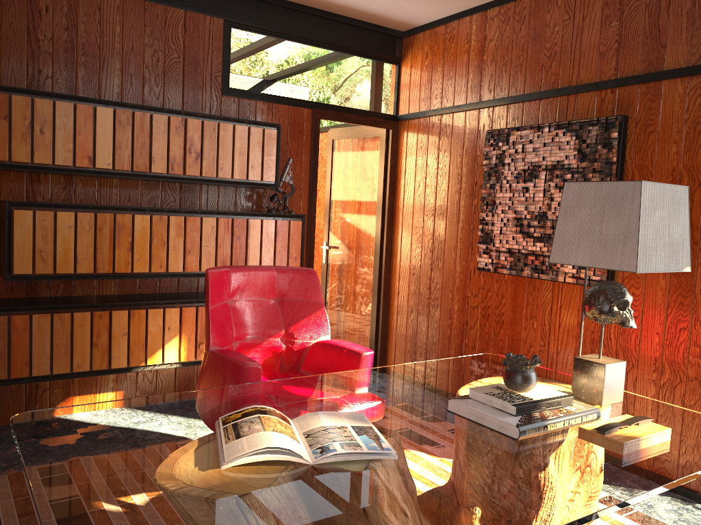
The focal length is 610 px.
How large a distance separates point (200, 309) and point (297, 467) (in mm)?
2218

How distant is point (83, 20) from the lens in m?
3.29

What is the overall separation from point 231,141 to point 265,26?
91cm

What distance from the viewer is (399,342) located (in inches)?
179

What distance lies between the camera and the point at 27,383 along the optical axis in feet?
9.95

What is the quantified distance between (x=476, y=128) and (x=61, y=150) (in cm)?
242

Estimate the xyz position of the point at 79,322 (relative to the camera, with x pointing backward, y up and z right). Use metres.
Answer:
(-3.12, -0.31, -1.40)

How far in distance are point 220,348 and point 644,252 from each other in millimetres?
1662

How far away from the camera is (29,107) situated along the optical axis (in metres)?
2.91

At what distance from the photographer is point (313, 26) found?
13.4 ft

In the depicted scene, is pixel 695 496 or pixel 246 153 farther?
pixel 246 153

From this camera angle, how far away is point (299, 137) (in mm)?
4091

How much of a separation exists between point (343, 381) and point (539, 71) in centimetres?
230

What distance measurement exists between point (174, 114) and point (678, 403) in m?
2.94

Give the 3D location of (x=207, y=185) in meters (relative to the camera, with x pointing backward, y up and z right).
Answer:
(-3.76, 0.48, -0.88)

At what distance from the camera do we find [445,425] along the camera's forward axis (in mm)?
1735

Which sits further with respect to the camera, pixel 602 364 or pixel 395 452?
pixel 602 364

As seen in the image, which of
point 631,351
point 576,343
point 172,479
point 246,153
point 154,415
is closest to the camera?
point 172,479

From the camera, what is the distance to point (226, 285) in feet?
8.97

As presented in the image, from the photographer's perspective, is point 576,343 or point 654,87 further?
point 576,343

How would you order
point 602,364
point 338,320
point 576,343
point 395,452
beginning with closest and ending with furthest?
point 395,452 → point 602,364 → point 576,343 → point 338,320

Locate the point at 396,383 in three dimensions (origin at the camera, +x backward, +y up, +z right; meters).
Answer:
(-2.15, -0.43, 0.16)

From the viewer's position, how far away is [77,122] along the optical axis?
3.03m
